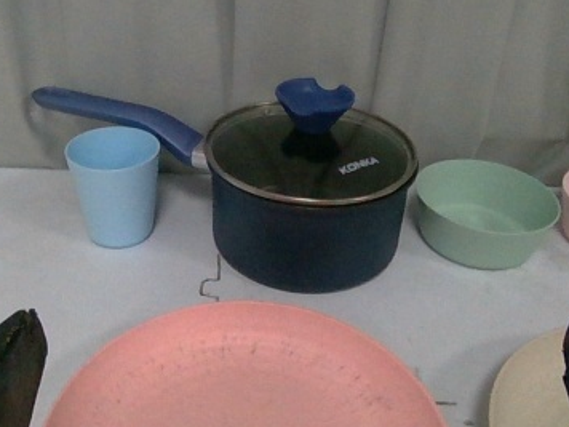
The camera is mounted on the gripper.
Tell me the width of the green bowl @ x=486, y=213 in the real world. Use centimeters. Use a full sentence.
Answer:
For the green bowl @ x=486, y=213, the width is 12 centimeters.
